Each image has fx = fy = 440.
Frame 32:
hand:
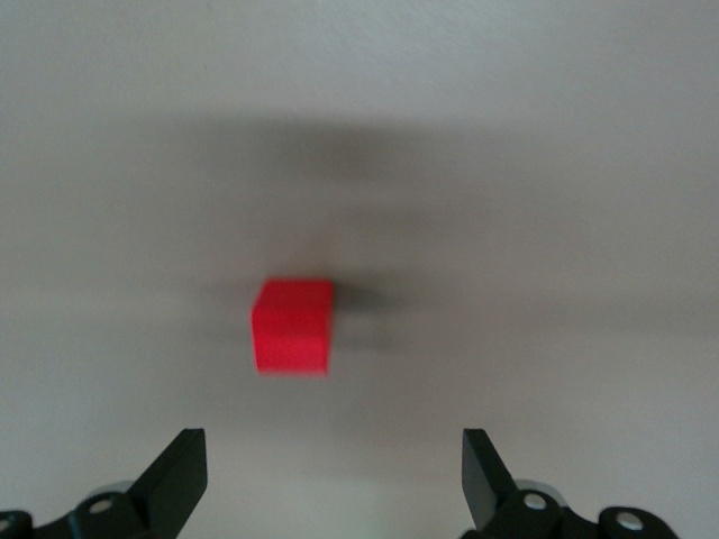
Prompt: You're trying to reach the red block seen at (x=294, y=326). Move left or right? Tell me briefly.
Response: It's left for the red block seen at (x=294, y=326).

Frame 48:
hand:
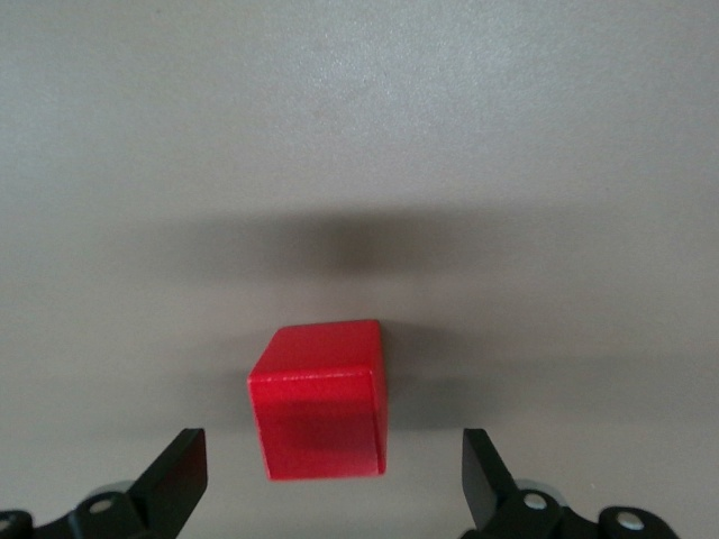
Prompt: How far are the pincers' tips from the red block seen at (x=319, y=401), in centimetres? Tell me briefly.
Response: 1.6 cm away.

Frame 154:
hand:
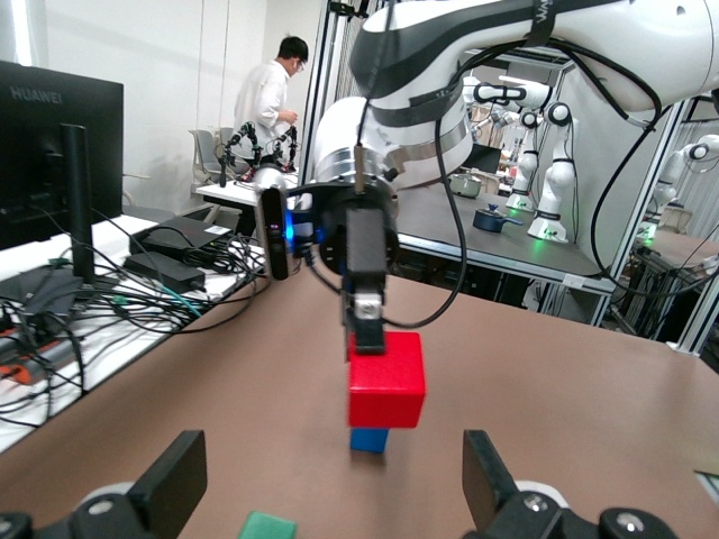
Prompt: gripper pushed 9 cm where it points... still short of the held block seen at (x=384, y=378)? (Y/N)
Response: Y

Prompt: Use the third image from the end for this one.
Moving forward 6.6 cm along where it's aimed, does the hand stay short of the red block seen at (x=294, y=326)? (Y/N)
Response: Y

